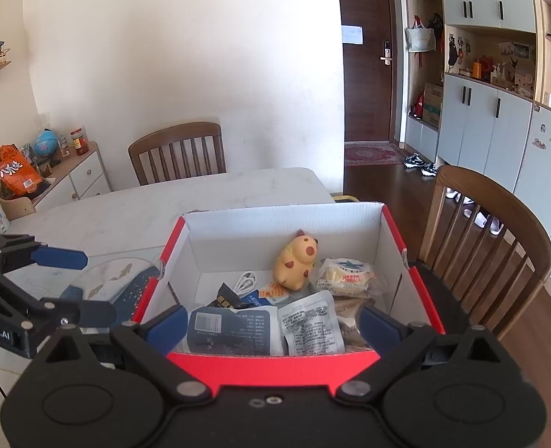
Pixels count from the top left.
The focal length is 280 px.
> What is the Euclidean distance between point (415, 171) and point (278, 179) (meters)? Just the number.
2.23
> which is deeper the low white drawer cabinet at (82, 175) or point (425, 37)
point (425, 37)
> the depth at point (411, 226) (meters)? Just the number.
1.76
